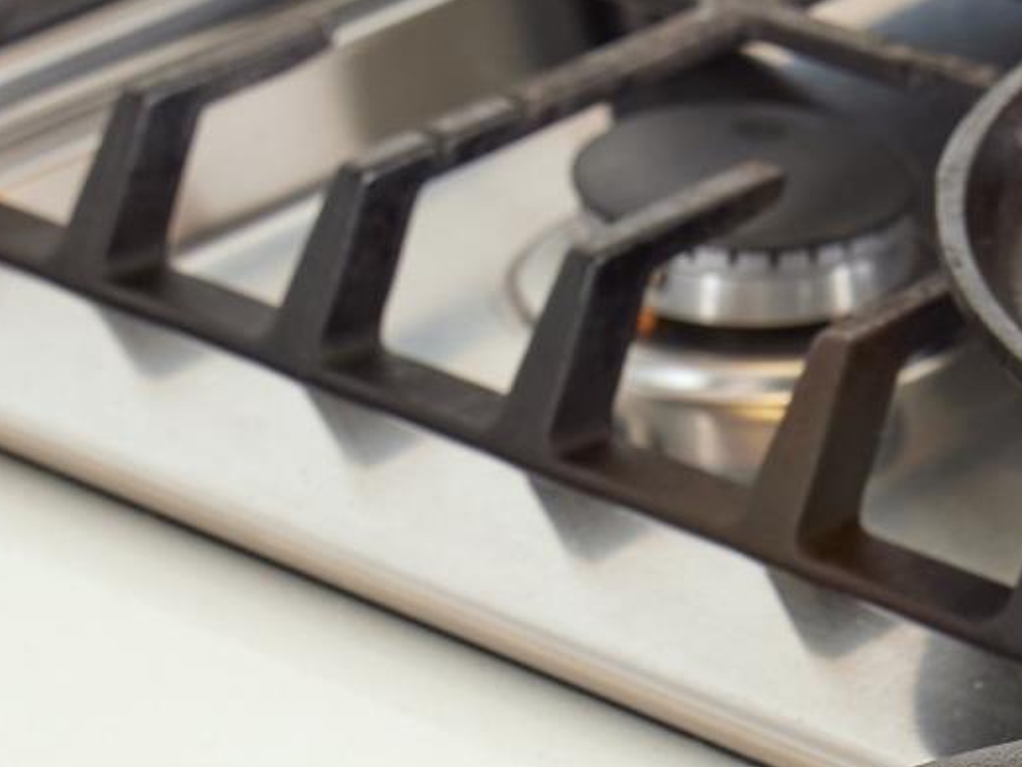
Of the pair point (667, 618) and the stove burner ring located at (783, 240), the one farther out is the stove burner ring located at (783, 240).
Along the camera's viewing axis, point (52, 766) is 34 inches out.
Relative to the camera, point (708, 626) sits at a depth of 35 inches.
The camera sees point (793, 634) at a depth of 35 inches.
